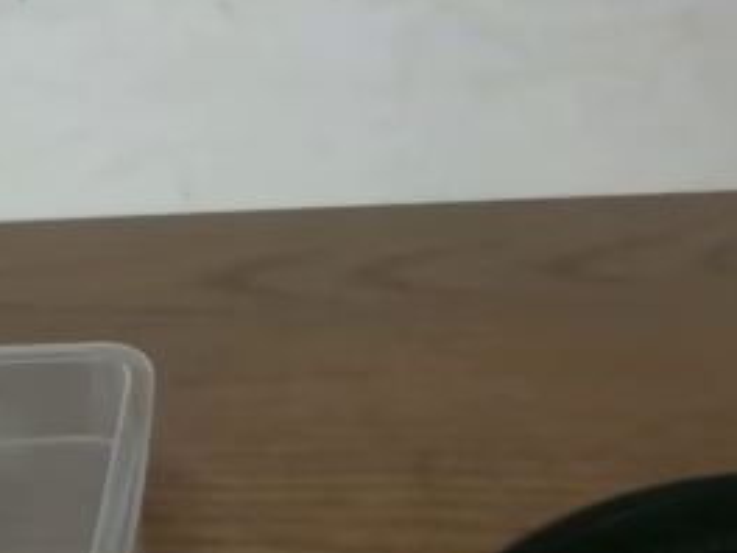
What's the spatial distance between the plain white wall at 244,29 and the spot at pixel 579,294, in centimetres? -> Around 25.8 centimetres.
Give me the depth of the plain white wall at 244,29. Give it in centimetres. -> The camera is 56.6 centimetres from the plain white wall at 244,29.
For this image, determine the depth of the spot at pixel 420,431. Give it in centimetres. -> 40.3 centimetres from the camera.
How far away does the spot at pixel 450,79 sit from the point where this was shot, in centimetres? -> It's about 59.3 centimetres away.
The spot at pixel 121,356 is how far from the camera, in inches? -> 10.5 inches, roughly.
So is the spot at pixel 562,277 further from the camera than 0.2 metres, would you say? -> Yes
